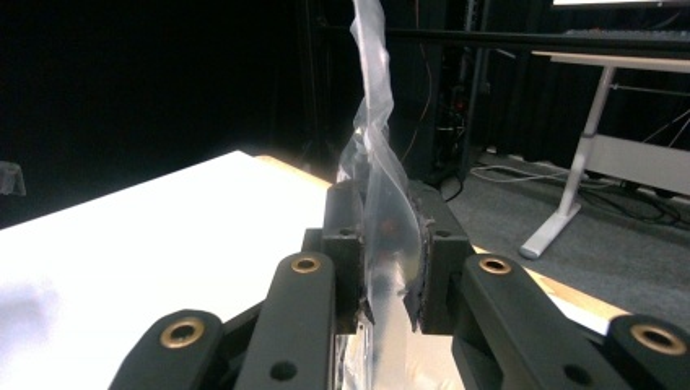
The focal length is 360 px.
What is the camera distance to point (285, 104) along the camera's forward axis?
1.536m

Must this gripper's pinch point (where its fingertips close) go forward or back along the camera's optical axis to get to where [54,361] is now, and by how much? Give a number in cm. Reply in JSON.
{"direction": "forward", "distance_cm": 18.7}

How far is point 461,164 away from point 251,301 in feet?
4.931

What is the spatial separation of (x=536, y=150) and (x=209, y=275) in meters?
2.014

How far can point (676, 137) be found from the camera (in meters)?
1.346

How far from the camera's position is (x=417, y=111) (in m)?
1.484

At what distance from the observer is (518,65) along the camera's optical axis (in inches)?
71.57

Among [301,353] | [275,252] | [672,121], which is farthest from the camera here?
[672,121]

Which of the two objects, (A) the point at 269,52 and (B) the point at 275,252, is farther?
(A) the point at 269,52

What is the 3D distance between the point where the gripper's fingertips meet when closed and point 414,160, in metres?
1.552

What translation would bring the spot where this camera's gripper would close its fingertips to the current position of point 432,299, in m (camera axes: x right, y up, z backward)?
(0.010, -0.017, 0.035)

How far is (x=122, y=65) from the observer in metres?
1.010

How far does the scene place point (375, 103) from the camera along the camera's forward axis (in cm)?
8.7

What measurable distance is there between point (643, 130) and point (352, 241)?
5.911 feet

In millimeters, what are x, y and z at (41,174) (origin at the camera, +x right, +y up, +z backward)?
(-801, 52, -928)

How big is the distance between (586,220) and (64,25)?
6.473ft

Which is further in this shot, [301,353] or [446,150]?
[446,150]

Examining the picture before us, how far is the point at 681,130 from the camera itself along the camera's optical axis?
1.329m

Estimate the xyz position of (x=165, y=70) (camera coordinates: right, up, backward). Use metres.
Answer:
(-0.565, 0.391, -1.110)

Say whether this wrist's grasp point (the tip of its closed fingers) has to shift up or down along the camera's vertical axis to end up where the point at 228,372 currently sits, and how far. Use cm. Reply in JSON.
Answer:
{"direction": "down", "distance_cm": 2.3}

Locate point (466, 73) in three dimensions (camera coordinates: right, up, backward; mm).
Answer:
(646, 640, -1871)

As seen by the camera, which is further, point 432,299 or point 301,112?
point 301,112

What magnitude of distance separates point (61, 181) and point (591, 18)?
1920 millimetres

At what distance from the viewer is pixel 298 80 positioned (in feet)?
4.958

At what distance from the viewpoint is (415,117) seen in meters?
1.501

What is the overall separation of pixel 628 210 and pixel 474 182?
0.676 metres

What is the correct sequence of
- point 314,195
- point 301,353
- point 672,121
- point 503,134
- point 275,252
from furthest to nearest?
1. point 503,134
2. point 672,121
3. point 314,195
4. point 275,252
5. point 301,353
